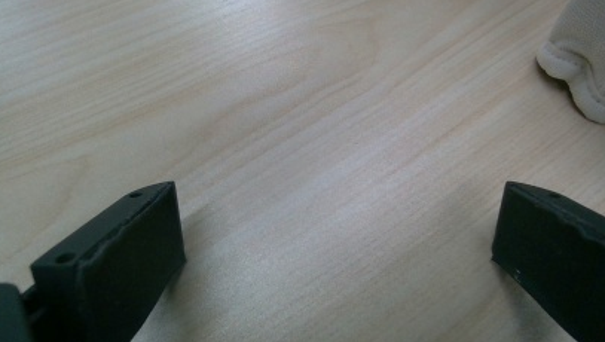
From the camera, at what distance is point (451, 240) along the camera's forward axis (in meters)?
0.103

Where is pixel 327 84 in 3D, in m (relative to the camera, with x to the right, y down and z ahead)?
(0.010, -0.035, 0.132)

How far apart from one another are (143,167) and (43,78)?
2.60 inches

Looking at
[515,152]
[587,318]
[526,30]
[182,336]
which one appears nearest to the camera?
[587,318]

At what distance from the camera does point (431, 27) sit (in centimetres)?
14.6

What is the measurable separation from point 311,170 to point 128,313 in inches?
2.73

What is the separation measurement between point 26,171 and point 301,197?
9.9 centimetres

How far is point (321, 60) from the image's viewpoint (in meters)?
0.138

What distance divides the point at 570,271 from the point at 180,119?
4.90 inches

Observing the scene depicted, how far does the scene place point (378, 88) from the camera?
0.428 ft

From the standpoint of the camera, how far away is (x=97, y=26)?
0.148 metres

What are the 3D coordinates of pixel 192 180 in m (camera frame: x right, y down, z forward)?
(-0.039, 0.003, 0.114)

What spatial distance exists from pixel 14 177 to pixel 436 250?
0.147 m

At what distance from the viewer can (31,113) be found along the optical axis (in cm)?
12.7

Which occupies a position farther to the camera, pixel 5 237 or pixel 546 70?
pixel 546 70

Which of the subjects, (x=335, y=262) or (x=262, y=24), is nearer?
(x=335, y=262)

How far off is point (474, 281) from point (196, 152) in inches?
4.02

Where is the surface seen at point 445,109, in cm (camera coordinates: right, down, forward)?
(5.6, -2.4, 12.6)

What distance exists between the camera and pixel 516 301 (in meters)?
0.094

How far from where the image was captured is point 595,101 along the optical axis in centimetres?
11.7

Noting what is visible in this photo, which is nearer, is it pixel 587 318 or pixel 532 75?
pixel 587 318

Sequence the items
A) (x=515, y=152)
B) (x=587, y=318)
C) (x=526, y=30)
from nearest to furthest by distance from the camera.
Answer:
(x=587, y=318), (x=515, y=152), (x=526, y=30)

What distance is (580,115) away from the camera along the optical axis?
0.124m
